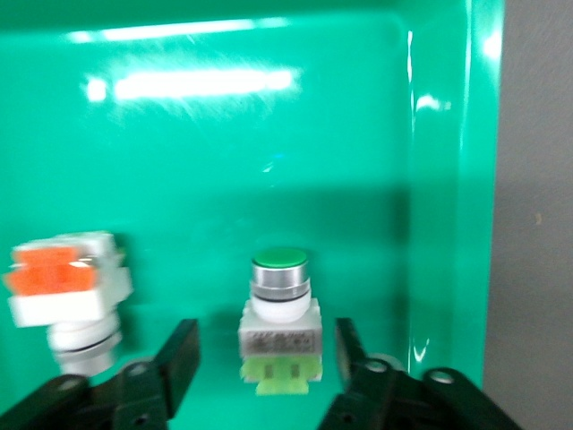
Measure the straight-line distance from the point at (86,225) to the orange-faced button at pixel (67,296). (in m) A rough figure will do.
0.04
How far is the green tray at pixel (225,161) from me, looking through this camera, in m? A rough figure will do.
0.16
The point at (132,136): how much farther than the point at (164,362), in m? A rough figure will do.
0.04
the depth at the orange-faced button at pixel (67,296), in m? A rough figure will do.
0.15
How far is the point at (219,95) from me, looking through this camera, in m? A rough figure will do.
0.16
